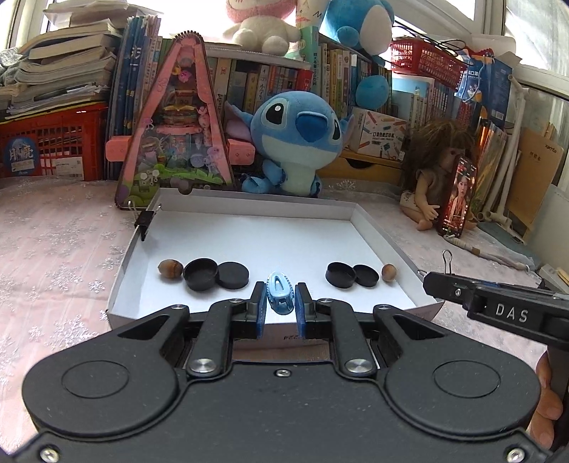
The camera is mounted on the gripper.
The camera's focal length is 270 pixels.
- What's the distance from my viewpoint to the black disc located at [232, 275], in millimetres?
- Approximately 249 millimetres.
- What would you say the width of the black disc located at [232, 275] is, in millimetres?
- Approximately 31 millimetres.
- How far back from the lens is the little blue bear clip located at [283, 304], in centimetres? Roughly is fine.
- Approximately 14 centimetres.
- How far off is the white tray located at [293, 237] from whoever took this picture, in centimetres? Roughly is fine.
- Approximately 35 centimetres.
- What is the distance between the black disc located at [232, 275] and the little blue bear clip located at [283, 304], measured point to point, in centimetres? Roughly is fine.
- Approximately 12 centimetres.
